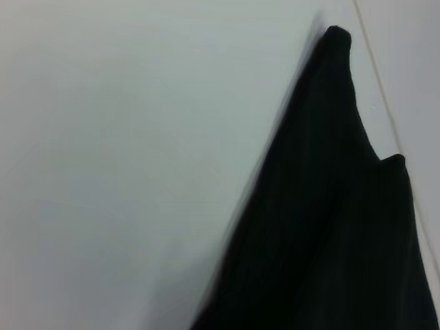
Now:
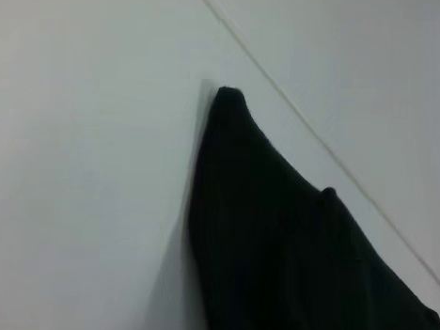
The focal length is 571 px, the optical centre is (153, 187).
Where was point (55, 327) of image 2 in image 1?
[160, 185]
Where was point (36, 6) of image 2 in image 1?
out of view
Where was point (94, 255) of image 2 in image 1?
[201, 135]
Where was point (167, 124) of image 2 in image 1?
[282, 41]
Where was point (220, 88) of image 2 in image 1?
[331, 27]
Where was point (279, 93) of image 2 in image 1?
[371, 55]
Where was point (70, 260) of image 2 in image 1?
[183, 131]
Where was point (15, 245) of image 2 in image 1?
[147, 96]
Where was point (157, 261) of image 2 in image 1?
[245, 164]
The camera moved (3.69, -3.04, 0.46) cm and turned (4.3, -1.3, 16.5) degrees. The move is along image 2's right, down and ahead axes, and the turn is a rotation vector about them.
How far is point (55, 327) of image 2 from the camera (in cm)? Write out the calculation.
Same point in image 1: (160, 185)
Lens distortion: small
With the camera's turn undone = (160, 185) rotated by (-4.3, 1.3, -16.5) degrees = (178, 224)
Parallax in x = 178 - 55 = 123 px
Pixels from centre = 178 - 153 = 25 px
Depth = (focal length * move right - pixels from centre * move ahead) / parallax = (571 * 3.69 - 25 * 0.46) / 123 = (2106.99 - 11.5) / 123 = 2095.49 / 123 = 17.0 cm
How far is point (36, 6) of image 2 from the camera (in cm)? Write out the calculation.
Same point in image 1: out of view, so can't triangulate
Estimated depth ≈ 20.5 cm
